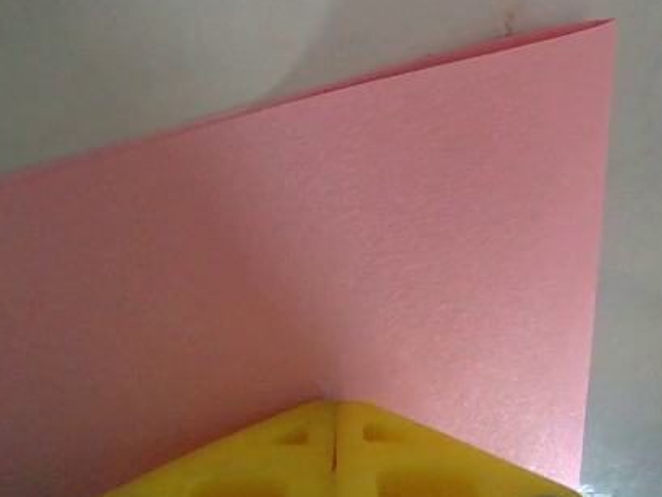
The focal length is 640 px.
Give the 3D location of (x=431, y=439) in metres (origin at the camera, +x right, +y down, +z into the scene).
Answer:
(0.012, 0.023, 0.079)

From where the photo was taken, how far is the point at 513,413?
0.393 feet

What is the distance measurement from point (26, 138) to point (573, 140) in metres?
0.08

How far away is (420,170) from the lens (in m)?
0.09

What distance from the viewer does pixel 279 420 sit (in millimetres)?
85

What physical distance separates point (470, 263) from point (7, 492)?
0.223 ft

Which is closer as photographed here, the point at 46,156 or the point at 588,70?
the point at 46,156

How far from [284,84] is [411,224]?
29 millimetres

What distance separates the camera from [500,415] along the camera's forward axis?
0.12 meters

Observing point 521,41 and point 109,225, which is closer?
point 109,225

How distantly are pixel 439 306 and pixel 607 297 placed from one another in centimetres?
4.4

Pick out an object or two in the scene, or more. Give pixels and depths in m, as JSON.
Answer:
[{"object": "sheet", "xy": [292, 232], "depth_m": 0.079}]

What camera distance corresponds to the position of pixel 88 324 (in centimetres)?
7.0

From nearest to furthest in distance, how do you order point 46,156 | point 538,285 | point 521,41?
point 46,156, point 521,41, point 538,285

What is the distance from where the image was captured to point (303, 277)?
83 millimetres

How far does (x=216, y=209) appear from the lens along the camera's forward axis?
73 millimetres

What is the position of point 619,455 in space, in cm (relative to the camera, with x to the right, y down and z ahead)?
(6.6, 4.7, 14.9)

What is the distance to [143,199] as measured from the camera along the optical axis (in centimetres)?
6.8
